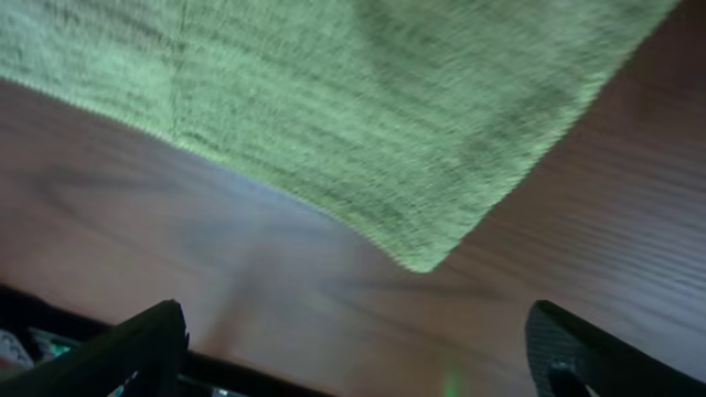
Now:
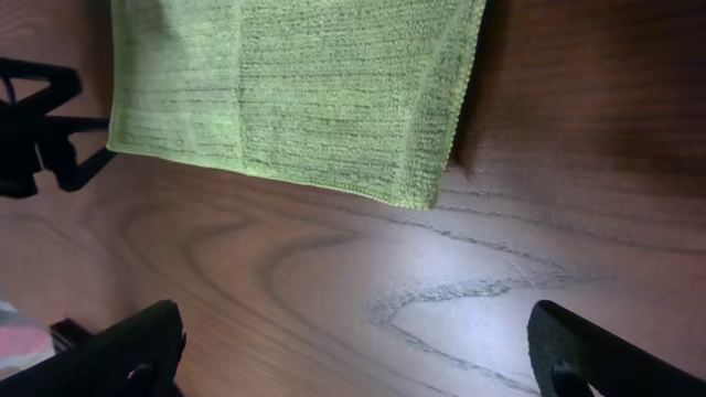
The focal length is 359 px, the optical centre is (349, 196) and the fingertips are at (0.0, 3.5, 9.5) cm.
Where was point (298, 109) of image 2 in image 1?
[278, 104]
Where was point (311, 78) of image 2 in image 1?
[310, 79]
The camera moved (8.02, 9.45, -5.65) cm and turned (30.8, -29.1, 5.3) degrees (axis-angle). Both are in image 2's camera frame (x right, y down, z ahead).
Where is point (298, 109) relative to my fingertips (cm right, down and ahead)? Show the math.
In image 1: (278, 104)
Lens distortion: small
Corrected for the turn = (278, 104) rotated by (-30.8, 29.1, -5.3) degrees = (471, 305)
Parallax in y = 305 - 109 = 196 px
Pixels from centre = 305 - 196 = 109 px
Depth = (focal length · move down - pixels from centre · move ahead) / parallax = (359 · 9.45 - 109 · (-5.65)) / 196 = (3392.55 - (-615.85)) / 196 = 4008.4 / 196 = 20.5 cm
Right of the camera = (x - centre x) · depth / focal length = (298 - 349) · 20.5 / 359 = -2.9 cm
Down from the camera = (y - centre y) · depth / focal length = (109 - 196) · 20.5 / 359 = -5.0 cm
Offset = (right, down, depth) - fingertips = (-2.9, -5.0, 20.5) - (0.0, 3.5, 9.5) = (-2.9, -8.5, 11.0) cm
Would closing now pinch that exact spot? no
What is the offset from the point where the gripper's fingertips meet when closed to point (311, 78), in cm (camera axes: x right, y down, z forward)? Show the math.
In image 1: (310, 79)
Lens distortion: small
Corrected for the turn = (310, 79) rotated by (-30.8, 29.1, -5.3) degrees = (502, 275)
Parallax in y = 275 - 78 = 197 px
Pixels from centre = 275 - 196 = 79 px
Depth = (focal length · move down - pixels from centre · move ahead) / parallax = (359 · 9.45 - 79 · (-5.65)) / 197 = (3392.55 - (-446.35)) / 197 = 3838.9 / 197 = 19.5 cm
Right of the camera = (x - centre x) · depth / focal length = (311 - 349) · 19.5 / 359 = -2.1 cm
Down from the camera = (y - centre y) · depth / focal length = (78 - 196) · 19.5 / 359 = -6.4 cm
Offset = (right, down, depth) - fingertips = (-2.1, -6.4, 19.5) - (0.0, 3.5, 9.5) = (-2.1, -9.9, 10.0) cm
Would closing now pinch that exact spot? no
